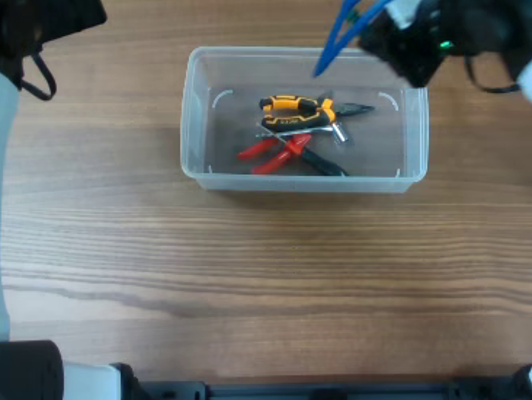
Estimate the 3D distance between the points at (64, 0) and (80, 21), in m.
0.023
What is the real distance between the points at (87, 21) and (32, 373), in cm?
35.0
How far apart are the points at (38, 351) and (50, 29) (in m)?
0.313
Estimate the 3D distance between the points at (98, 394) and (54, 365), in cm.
17.7
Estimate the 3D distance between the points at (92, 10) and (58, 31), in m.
0.040
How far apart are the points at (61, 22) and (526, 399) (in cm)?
60.4
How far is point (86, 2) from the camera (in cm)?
64.2
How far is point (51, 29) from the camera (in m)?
0.624
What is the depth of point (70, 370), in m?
0.571
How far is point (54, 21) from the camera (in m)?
0.622
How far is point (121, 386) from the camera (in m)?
0.682
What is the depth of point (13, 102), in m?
0.470
